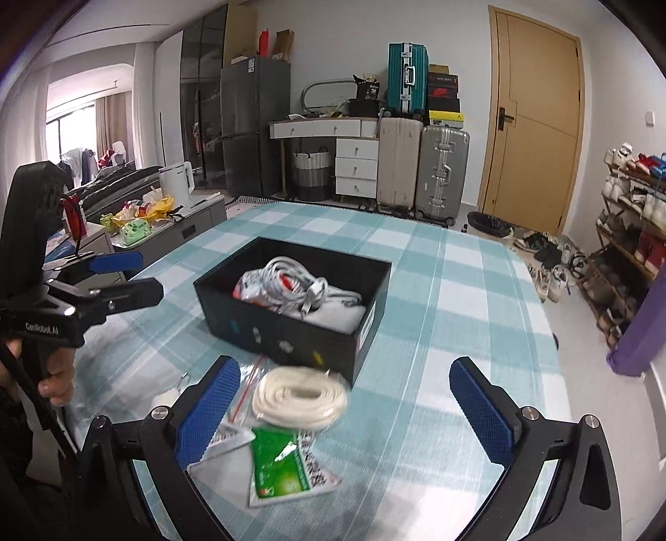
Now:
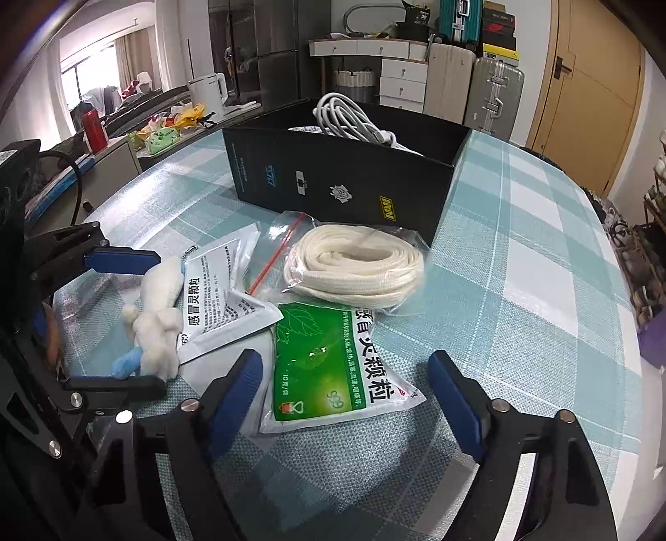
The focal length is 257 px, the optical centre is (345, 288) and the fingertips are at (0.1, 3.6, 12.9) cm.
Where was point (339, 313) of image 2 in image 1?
[290, 434]
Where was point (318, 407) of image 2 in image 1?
[282, 490]
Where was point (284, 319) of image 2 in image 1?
[256, 438]
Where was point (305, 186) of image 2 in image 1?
[260, 338]
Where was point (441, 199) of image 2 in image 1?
[352, 355]
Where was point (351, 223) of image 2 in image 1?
[296, 365]
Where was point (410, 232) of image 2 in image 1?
[335, 373]
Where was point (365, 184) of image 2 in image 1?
[301, 342]
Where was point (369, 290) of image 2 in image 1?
[307, 420]
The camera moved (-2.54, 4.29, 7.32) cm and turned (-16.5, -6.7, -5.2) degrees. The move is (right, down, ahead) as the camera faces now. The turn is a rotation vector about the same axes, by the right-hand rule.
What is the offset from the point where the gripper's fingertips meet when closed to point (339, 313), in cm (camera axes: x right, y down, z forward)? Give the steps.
Match in image 1: (290, 434)
Lens distortion: too large to triangulate
Estimated depth ≈ 12.5 cm
Right of the camera = (x − centre x) × depth / focal length = (339 − 345) × 12.5 / 257 = -0.3 cm
Down from the camera = (y − centre y) × depth / focal length = (313 − 288) × 12.5 / 257 = 1.2 cm
Offset = (right, down, depth) − fingertips = (-0.3, 1.2, 12.5) − (0.1, 3.6, 12.9) = (-0.4, -2.4, -0.4) cm
Between the fingers? no
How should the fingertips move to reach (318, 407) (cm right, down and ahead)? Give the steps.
Match in image 1: (282, 490)
Lens distortion: too large to triangulate
Estimated depth ≈ 9.8 cm
Right of the camera ≈ -1.1 cm
Down from the camera ≈ 4.9 cm
Offset = (right, down, depth) − fingertips = (-1.1, 4.9, 9.8) − (0.1, 3.6, 12.9) = (-1.2, 1.3, -3.1) cm
Between the fingers? maybe
